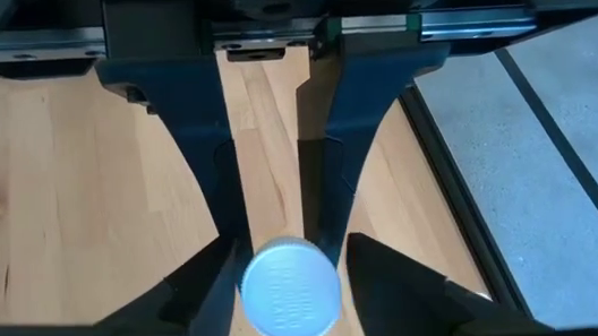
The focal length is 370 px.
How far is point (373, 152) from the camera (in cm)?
45.3
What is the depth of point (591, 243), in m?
1.35
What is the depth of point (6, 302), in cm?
34.7
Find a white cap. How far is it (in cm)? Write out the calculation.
Location: (288, 293)
Endpoints: (253, 259), (331, 327)
Apparent size = √((331 − 253)² + (327 − 259)²) = 103 px
Real size ≈ 2.6 cm
Depth = focal length × real size / apparent size = 370 × 2.6 / 103 = 9.3 cm
